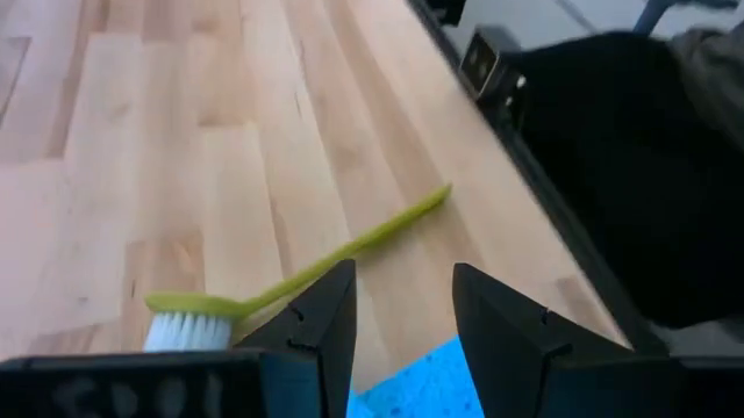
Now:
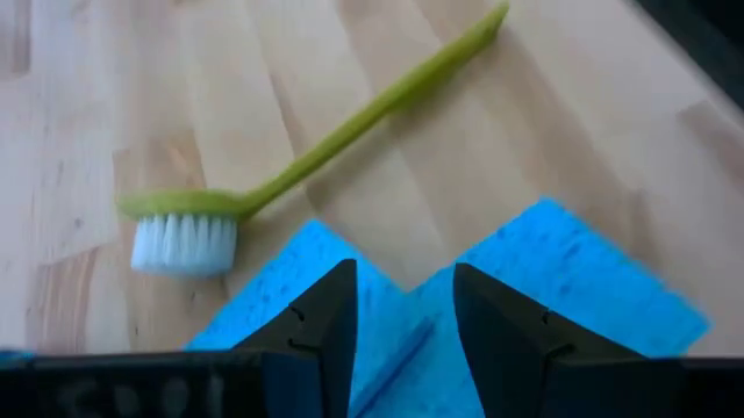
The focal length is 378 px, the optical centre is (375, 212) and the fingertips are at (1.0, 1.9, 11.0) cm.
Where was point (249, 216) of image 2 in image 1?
[242, 318]
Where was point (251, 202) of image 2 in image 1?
[246, 308]
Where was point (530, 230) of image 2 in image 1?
[450, 359]
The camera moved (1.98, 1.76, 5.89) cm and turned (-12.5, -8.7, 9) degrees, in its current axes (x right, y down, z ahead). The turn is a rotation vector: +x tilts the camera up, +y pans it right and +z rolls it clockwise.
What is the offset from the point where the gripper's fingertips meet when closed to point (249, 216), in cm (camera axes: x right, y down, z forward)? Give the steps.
Same point in image 1: (242, 318)
Lens distortion: small
Without the rotation = (242, 318) rotated by (12.5, 8.7, -9) degrees = (318, 244)
Disparity in x = 318 - 249 = 69 px
Pixels from centre = 318 - 375 = -57 px
Depth = (focal length × move right - pixels from centre × move ahead) / disparity = (378 × 1.98 - (-57) × 5.89) / 69 = (748.44 - (-335.73)) / 69 = 1084.17 / 69 = 15.7 cm
Right of the camera = (x - centre x) × depth / focal length = (249 - 375) × 15.7 / 378 = -5.2 cm
Down from the camera = (y - centre y) × depth / focal length = (216 - 212) × 15.7 / 378 = 0.2 cm
Offset = (right, down, depth) - fingertips = (-5.2, 0.2, 15.7) - (1.0, 1.9, 11.0) = (-6.2, -1.7, 4.7) cm
Is that point where the fingertips would close? no
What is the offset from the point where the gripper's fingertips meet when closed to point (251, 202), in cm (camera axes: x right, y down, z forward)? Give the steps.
Same point in image 1: (246, 308)
Lens distortion: small
Without the rotation = (246, 308) rotated by (12.5, 8.7, -9) degrees = (320, 235)
Disparity in x = 320 - 251 = 69 px
Pixels from centre = 320 - 375 = -55 px
Depth = (focal length × move right - pixels from centre × move ahead) / disparity = (378 × 1.98 - (-55) × 5.89) / 69 = (748.44 - (-323.95)) / 69 = 1072.39 / 69 = 15.5 cm
Right of the camera = (x - centre x) × depth / focal length = (251 - 375) × 15.5 / 378 = -5.1 cm
Down from the camera = (y - centre y) × depth / focal length = (202 - 212) × 15.5 / 378 = -0.4 cm
Offset = (right, down, depth) - fingertips = (-5.1, -0.4, 15.5) - (1.0, 1.9, 11.0) = (-6.1, -2.3, 4.5) cm
Is that point where the fingertips would close? no
